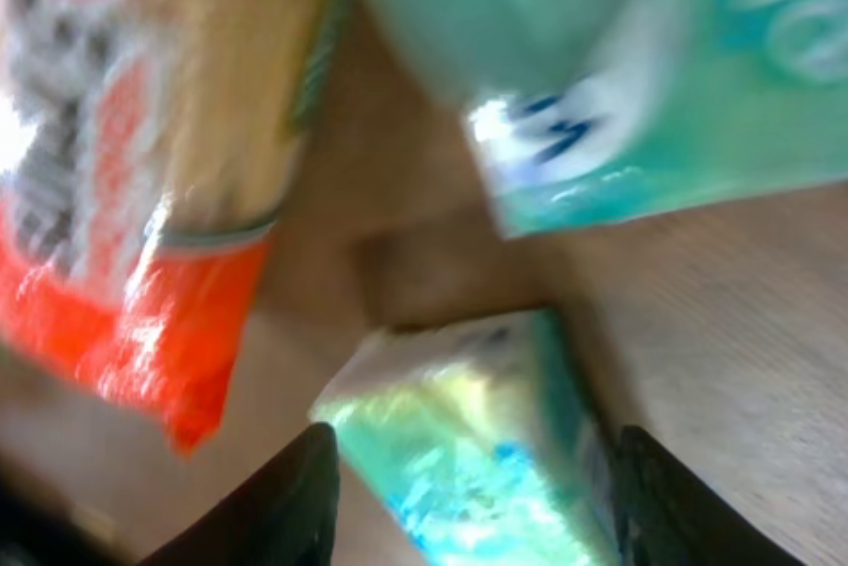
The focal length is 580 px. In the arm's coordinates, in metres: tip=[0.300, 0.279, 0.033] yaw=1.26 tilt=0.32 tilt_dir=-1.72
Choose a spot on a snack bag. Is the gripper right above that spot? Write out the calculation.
Snack bag: at (125, 36)
Going straight down, the gripper lands at: (495, 396)
Error right in the picture ≈ -0.054 m
Error up in the picture ≈ 0.063 m
Picture right, in the arm's axes = (cos(yaw), sin(yaw)) = (cos(1.26), sin(1.26)) = (0.306, 0.952)
Picture up, in the arm's axes = (-sin(yaw), cos(yaw)) = (-0.952, 0.306)
Move = error right * picture right + error up * picture up = -0.054 * (0.306, 0.952) + 0.063 * (-0.952, 0.306) = (-0.076, -0.032) m
Target = tip + move = (0.300, 0.279) + (-0.076, -0.032) = (0.224, 0.247) m
Distance to move = sqrt((-0.076)^2 + (-0.032)^2) = 0.082 m
Lined up (within 0.02 m)? 0.082 >= 0.02, so no
